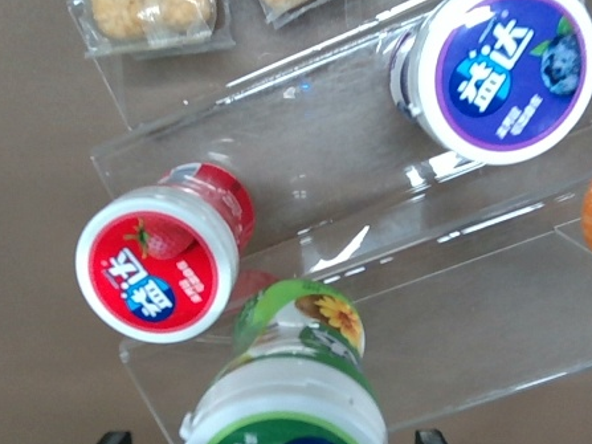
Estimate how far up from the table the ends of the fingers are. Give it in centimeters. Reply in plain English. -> The fingertips are 20.5 cm off the table.
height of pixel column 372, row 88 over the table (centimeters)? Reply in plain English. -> Measured up from the table, pixel column 372, row 88 is at 0.0 cm.
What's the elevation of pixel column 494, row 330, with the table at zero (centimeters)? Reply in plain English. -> Measured up from the table, pixel column 494, row 330 is at 14.1 cm.
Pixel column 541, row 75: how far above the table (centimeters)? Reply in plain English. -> Measured up from the table, pixel column 541, row 75 is at 17.0 cm.
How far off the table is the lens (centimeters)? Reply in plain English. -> The camera is 33.4 cm above the table.
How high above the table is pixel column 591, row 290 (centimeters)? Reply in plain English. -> Pixel column 591, row 290 is 14.3 cm above the table.
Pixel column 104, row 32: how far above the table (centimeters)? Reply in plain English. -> Relative to the table, the height of pixel column 104, row 32 is 5.7 cm.
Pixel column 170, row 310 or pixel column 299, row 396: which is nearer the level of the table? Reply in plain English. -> Of pixel column 170, row 310 and pixel column 299, row 396, pixel column 170, row 310 is lower.
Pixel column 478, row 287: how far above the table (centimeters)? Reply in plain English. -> Pixel column 478, row 287 is 13.9 cm above the table.
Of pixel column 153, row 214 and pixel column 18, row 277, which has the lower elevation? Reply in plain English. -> Of pixel column 153, row 214 and pixel column 18, row 277, pixel column 18, row 277 is lower.
